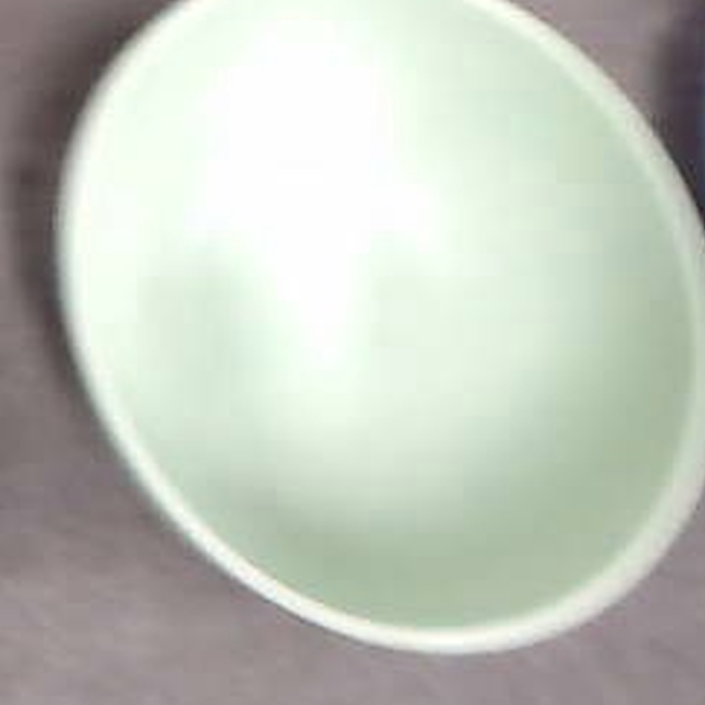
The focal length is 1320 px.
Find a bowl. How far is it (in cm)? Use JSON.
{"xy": [388, 275], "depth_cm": 31.0}
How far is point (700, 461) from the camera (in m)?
0.269
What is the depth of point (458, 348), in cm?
30.8
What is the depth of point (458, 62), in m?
0.298
